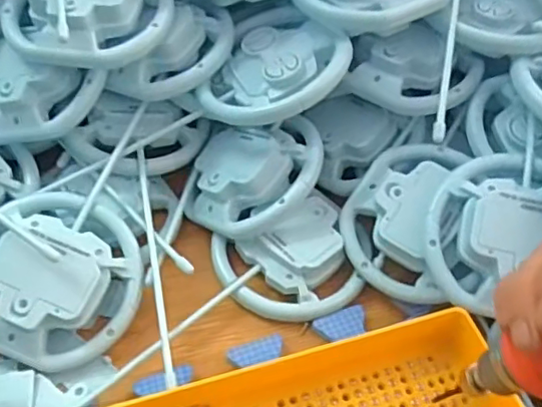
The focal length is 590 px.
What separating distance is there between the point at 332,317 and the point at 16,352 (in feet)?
0.602

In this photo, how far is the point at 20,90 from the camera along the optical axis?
0.371 metres

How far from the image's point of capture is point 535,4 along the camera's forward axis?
382 millimetres

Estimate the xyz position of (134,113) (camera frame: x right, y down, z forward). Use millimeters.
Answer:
(-92, -61, 400)

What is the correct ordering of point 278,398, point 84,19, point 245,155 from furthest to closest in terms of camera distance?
1. point 245,155
2. point 84,19
3. point 278,398

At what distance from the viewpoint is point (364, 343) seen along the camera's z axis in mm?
340

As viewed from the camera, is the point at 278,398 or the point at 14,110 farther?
the point at 14,110

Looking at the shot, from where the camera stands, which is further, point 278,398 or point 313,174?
point 313,174

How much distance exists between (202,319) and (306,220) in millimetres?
92

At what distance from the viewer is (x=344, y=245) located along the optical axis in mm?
379

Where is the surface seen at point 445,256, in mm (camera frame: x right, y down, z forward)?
(105, 32, 353)

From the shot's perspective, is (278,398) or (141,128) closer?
(278,398)

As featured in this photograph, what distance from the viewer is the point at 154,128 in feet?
1.330

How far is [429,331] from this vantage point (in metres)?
0.345

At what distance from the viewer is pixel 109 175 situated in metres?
0.389

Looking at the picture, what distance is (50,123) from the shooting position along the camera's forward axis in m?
0.377

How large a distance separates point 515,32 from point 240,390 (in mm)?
279

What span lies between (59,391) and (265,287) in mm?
133

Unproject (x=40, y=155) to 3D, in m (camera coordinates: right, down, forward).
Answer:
(-0.163, -0.034, 0.418)

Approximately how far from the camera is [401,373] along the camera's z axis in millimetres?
331

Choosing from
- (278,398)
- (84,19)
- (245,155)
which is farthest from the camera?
(245,155)

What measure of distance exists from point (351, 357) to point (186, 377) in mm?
94

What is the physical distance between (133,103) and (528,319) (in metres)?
0.287
